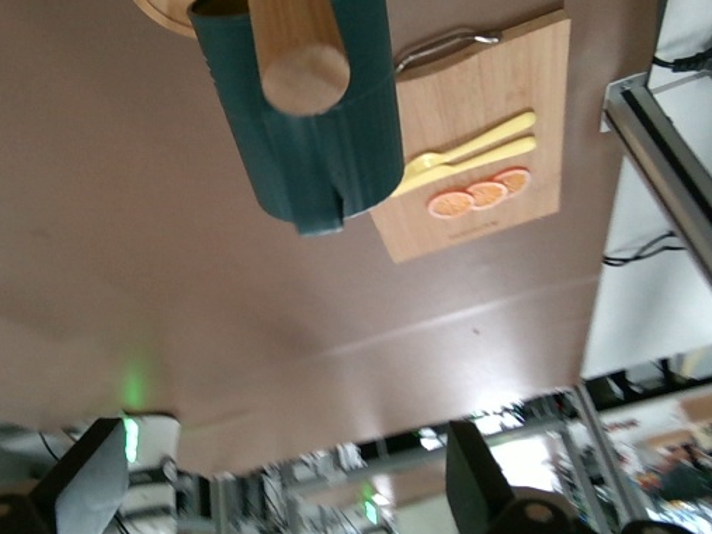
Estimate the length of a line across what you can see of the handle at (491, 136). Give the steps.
True size: about 10.5 cm
Opposite edges: (444, 161), (535, 115)
Size in pixels = sqrt((535 - 444)^2 + (161 - 115)^2) = 102 px
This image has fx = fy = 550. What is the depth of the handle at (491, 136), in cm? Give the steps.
Distance = focal length * true size / size in pixels = 550 * 10.5 / 102 = 56.6 cm
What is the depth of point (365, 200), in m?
0.218
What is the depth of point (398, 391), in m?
1.348
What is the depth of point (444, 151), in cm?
60.0
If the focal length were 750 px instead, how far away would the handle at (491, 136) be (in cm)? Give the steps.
Distance = focal length * true size / size in pixels = 750 * 10.5 / 102 = 77.2 cm
